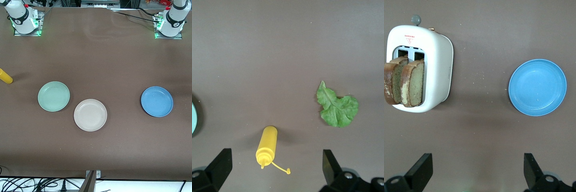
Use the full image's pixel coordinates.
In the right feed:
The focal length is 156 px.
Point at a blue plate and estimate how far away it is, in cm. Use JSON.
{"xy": [538, 87], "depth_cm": 54.6}
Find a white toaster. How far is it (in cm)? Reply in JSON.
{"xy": [439, 68], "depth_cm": 41.0}
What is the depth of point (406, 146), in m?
0.619
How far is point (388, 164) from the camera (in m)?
0.641
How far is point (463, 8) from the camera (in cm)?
50.0
